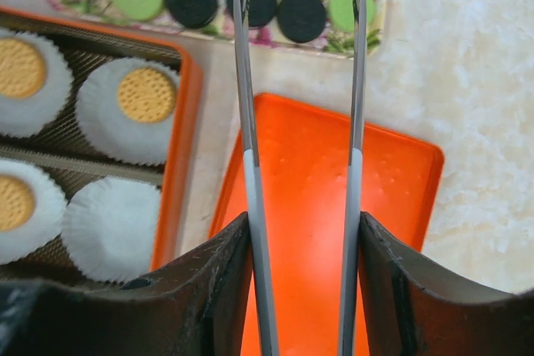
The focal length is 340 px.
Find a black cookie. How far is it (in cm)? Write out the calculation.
Pixel: (192, 1)
Edges: (164, 6), (218, 6)
Size in pixels = 218 - 164 = 54 px
Physical size ≈ 4.7 cm
Depth = focal length × physical size / size in pixels = 340 × 4.7 / 54 = 29.6 cm
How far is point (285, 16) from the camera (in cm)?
30.4
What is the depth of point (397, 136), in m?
0.339
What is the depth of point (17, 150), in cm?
25.9
